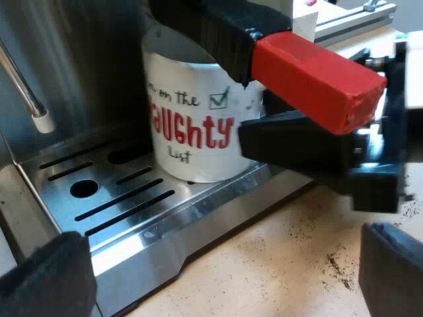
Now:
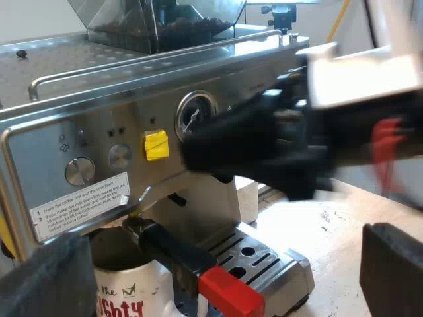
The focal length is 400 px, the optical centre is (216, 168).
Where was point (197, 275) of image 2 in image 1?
[254, 36]
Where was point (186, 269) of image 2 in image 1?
[232, 26]
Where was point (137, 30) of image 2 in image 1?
out of view
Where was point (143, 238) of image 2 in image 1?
out of view
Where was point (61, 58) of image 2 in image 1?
out of view
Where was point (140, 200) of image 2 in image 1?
out of view
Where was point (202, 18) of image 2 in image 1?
out of view
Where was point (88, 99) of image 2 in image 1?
out of view
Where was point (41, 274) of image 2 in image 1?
on the gripper
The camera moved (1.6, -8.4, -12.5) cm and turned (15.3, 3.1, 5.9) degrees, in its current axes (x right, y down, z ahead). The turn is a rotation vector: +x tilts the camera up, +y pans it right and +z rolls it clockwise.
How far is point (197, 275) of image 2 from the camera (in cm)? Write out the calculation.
Same point in image 1: (254, 36)
Lens distortion: small
Corrected for the turn = (254, 36) rotated by (-15.3, -3.1, -5.9) degrees = (223, 145)
Parallax in y = 145 - 275 = -130 px
Pixels from centre = 145 - 168 = -23 px
Depth = (focal length * move down - pixels from centre * move ahead) / parallax = (400 * (-8.4) - (-23) * (-12.5)) / (-130) = (-3360 - 287.5) / (-130) = -3647.5 / (-130) = 28.1 cm
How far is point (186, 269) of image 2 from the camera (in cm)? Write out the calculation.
Same point in image 1: (232, 26)
Lens distortion: small
Corrected for the turn = (232, 26) rotated by (-15.3, -3.1, -5.9) degrees = (201, 138)
Parallax in y = 138 - 269 = -131 px
Pixels from centre = 138 - 168 = -30 px
Depth = (focal length * move down - pixels from centre * move ahead) / parallax = (400 * (-8.4) - (-30) * (-12.5)) / (-131) = (-3360 - 375) / (-131) = -3735 / (-131) = 28.5 cm
